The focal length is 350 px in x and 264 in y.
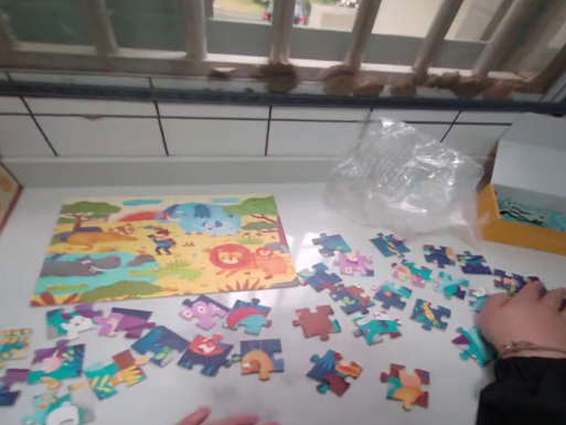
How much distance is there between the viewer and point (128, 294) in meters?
0.407

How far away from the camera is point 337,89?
1.703 feet

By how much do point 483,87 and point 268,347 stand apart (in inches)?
22.49

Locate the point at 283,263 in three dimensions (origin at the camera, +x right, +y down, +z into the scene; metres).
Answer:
(0.002, 0.094, 0.471)

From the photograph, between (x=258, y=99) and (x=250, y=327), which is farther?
(x=258, y=99)

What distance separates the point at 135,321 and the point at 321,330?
21.2 centimetres

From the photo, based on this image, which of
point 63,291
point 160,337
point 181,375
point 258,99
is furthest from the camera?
point 258,99

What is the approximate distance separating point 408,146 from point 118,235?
43.3 centimetres

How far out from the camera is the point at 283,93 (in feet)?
1.693

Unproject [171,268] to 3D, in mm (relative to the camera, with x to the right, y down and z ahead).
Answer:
(-143, 97, 448)

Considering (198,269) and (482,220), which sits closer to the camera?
(198,269)

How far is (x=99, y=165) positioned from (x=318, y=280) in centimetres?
40.3

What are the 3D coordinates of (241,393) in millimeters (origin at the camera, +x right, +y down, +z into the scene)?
(-42, 239, 321)

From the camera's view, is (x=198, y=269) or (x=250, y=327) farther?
(x=198, y=269)

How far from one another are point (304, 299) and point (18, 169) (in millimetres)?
475

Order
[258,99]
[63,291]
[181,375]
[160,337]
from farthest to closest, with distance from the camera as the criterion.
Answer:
[258,99] → [63,291] → [160,337] → [181,375]

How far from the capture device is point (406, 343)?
1.271ft

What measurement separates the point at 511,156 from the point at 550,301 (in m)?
0.349

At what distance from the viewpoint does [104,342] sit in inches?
13.93

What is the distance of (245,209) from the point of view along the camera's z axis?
564 mm

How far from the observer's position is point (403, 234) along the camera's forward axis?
54.7 centimetres

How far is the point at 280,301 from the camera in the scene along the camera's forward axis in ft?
1.378

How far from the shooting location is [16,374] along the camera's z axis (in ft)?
1.041
